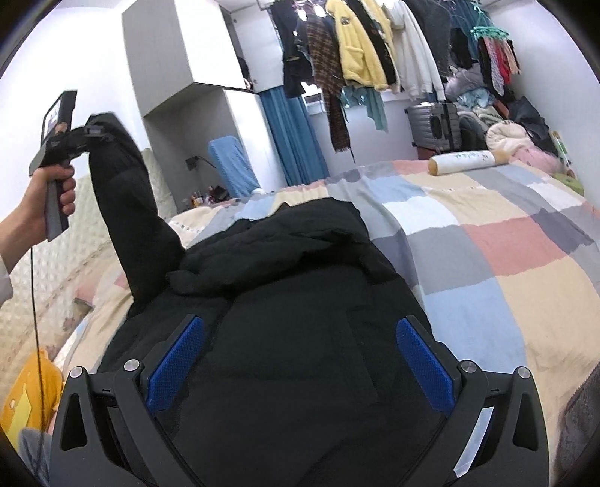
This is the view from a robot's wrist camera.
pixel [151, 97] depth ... 37 inches
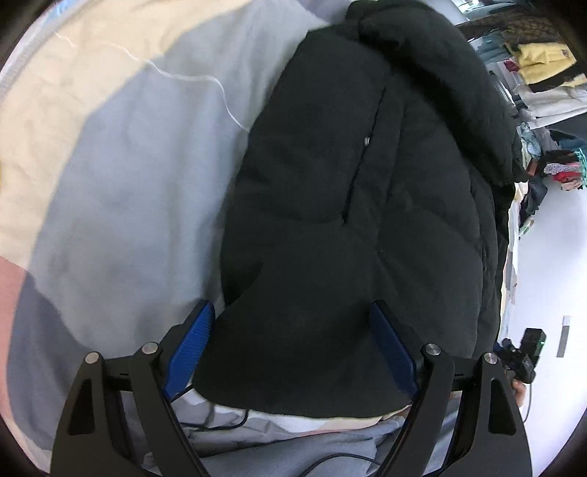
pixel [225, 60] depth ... 5 inches
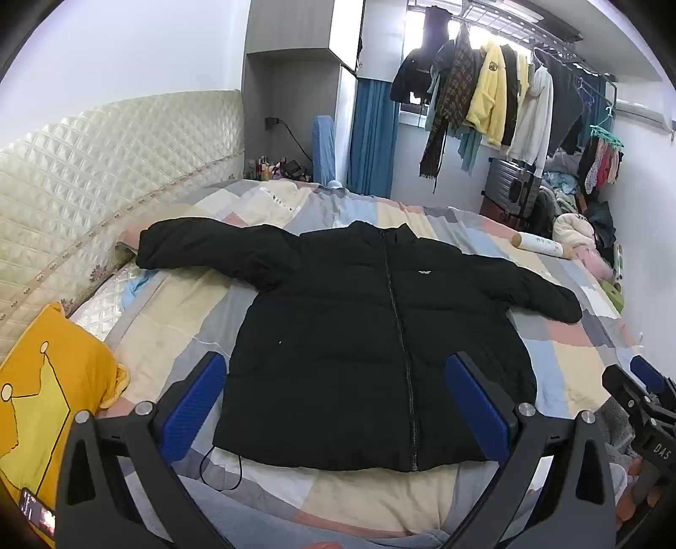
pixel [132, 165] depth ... 23 inches
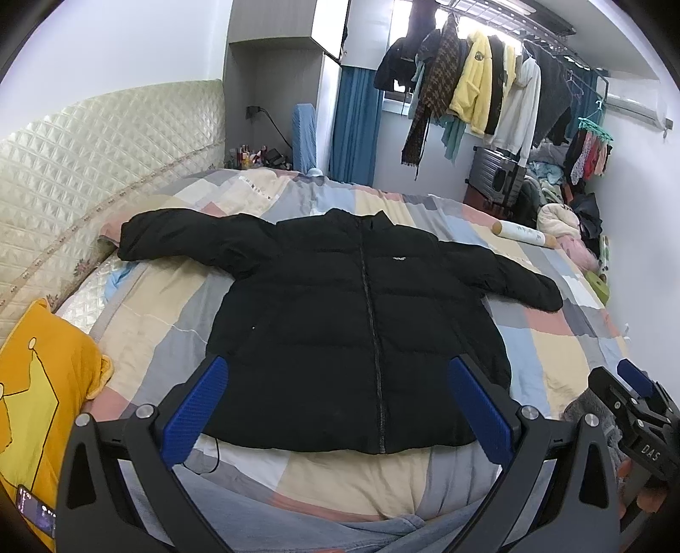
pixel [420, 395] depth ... 14 inches
